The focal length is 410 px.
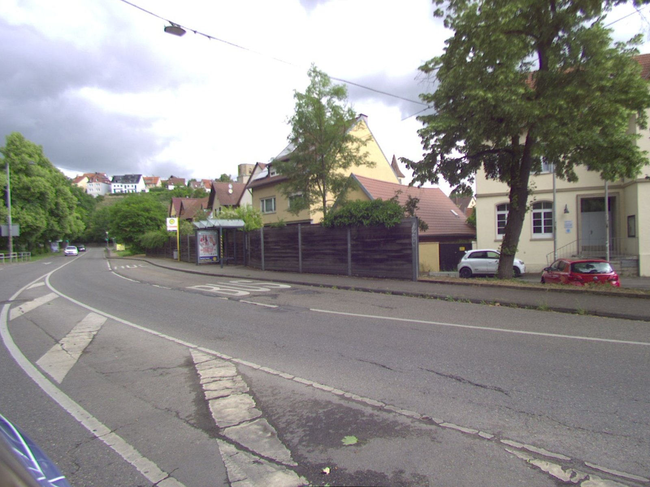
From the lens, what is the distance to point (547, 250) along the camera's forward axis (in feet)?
74.9

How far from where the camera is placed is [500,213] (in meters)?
24.1

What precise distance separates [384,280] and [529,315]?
21.1ft

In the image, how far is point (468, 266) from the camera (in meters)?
22.2

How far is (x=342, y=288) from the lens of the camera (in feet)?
42.2

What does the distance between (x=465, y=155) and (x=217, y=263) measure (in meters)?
17.9

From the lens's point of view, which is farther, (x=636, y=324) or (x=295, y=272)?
(x=295, y=272)

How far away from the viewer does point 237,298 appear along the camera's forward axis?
12273mm

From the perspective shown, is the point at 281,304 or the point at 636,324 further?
the point at 281,304

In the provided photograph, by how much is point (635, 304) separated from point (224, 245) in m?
23.2

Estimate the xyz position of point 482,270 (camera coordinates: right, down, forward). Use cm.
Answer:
(867, 146, 2198)

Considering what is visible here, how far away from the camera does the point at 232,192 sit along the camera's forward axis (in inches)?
2298

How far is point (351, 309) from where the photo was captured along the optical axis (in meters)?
9.38

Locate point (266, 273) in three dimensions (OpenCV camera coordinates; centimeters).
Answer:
(-265, 133, 1874)

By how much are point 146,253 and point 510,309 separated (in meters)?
46.6

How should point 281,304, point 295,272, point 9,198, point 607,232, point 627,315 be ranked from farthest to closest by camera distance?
1. point 9,198
2. point 607,232
3. point 295,272
4. point 281,304
5. point 627,315

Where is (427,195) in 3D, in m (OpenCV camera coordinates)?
(9.29, -4.19, 36.03)

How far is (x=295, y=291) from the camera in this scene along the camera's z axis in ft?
42.8

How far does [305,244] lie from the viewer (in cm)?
1740

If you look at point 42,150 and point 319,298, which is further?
point 42,150

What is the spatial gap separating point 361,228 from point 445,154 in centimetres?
419

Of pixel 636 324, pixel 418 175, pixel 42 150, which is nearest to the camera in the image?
pixel 636 324

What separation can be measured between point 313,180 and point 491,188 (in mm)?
12310
